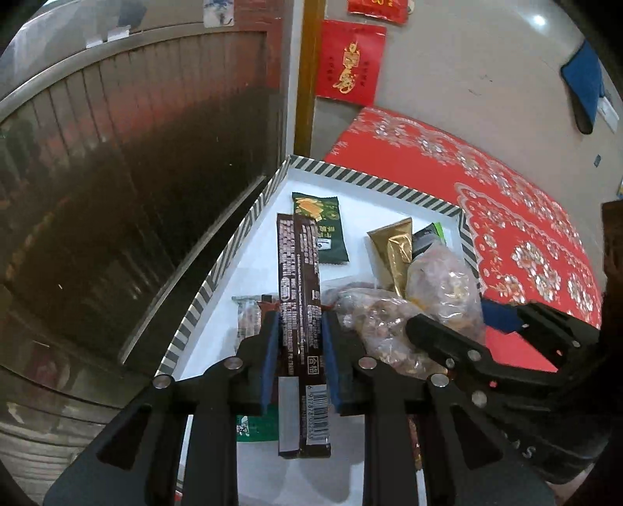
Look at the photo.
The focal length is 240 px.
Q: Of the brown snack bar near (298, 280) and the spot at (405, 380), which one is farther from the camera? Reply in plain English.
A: The brown snack bar near (298, 280).
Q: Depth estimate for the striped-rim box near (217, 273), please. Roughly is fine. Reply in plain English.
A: Roughly 173 mm.
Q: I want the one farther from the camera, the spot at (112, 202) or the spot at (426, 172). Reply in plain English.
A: I think the spot at (426, 172).
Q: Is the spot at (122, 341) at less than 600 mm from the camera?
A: Yes.
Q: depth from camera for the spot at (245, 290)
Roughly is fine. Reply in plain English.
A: Roughly 196 mm from the viewpoint.
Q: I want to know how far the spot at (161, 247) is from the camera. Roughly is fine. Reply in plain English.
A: Its depth is about 369 mm.
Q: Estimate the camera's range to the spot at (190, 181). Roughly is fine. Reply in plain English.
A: Looks like 382 mm.
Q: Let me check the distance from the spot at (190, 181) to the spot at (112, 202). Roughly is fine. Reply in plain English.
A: It's about 164 mm.
